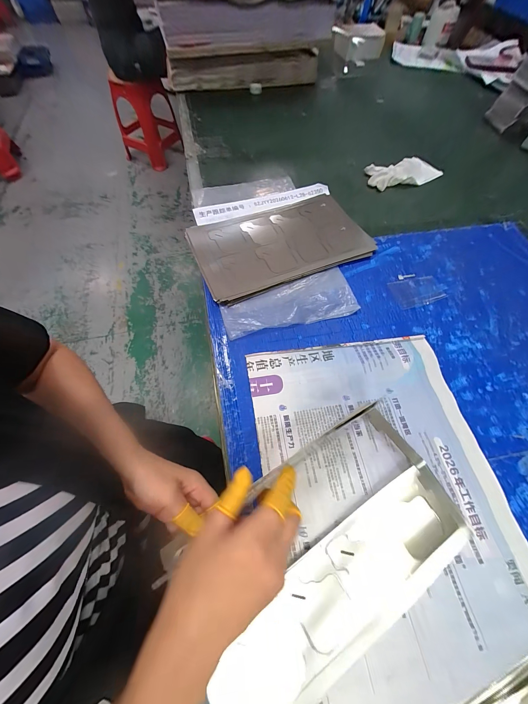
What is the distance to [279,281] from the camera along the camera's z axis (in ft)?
1.39

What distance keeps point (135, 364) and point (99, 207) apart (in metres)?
1.27

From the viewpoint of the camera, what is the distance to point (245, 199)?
1.710 ft

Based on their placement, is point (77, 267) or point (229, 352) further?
point (77, 267)

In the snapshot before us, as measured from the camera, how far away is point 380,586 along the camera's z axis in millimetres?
256

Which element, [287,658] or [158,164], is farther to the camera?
[158,164]

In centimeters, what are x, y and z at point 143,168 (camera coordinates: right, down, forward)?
(-93.9, -142.7, 196.6)

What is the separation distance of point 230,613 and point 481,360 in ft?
1.42

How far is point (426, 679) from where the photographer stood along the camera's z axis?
22.8 cm

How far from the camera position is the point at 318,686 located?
229mm

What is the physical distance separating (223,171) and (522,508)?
79.0 centimetres

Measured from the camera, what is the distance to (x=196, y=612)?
168 millimetres

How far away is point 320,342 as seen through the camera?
0.38m

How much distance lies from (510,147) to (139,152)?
7.184 ft

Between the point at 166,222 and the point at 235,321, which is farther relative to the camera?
the point at 166,222

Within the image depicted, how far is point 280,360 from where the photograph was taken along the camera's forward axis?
366 mm

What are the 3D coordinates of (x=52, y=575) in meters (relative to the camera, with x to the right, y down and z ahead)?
(-0.138, 0.147, 0.165)

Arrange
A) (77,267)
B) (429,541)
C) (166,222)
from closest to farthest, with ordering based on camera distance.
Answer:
(429,541) < (77,267) < (166,222)

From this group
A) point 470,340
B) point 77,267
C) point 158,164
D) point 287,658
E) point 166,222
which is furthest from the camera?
point 158,164

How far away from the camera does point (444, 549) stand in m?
0.27

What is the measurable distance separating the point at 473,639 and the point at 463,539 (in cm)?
8.0

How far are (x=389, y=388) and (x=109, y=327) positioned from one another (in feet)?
4.42

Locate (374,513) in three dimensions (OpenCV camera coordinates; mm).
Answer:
(125, 182, 285)
